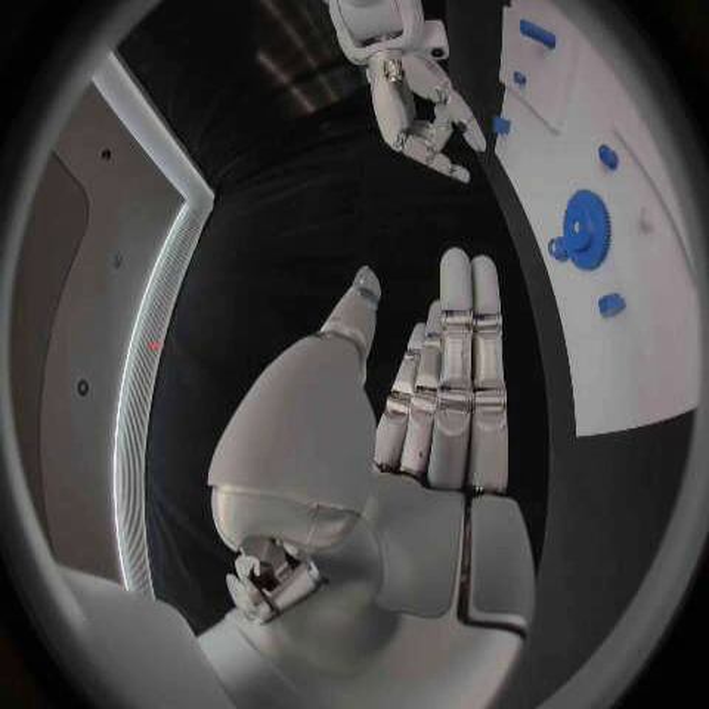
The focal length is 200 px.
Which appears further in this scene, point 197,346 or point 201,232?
point 201,232

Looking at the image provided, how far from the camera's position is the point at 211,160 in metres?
0.951

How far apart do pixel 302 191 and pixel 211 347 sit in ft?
2.613

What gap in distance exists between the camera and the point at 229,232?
38.18 inches

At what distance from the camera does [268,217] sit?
3.061ft

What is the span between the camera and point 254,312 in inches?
29.41

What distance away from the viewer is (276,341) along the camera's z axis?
68.8 cm

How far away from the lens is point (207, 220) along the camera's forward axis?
43.13 inches

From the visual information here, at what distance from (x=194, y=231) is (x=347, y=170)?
1.062 meters

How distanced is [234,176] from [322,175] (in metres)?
0.766

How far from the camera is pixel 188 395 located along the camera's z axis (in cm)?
67.7

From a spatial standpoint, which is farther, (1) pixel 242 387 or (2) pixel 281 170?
(2) pixel 281 170

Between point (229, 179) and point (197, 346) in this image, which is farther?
point (229, 179)

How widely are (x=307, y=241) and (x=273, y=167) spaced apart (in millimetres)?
829

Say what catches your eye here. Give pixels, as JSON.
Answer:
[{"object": "gear", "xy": [590, 225]}]

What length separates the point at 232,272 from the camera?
84.9cm

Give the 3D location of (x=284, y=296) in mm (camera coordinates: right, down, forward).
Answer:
(-287, -183, 746)

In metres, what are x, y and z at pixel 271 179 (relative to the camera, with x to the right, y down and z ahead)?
(-0.576, -0.932, 1.073)
